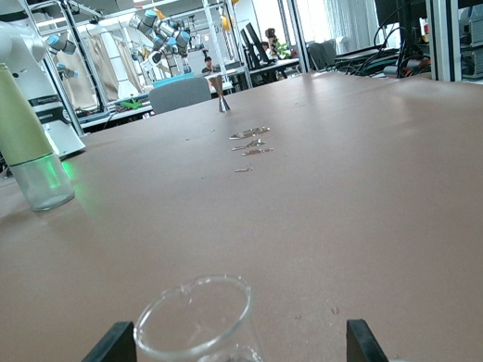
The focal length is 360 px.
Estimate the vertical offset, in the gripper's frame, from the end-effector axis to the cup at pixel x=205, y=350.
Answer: Down 1.2 inches
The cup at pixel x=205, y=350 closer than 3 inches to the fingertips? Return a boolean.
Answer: True
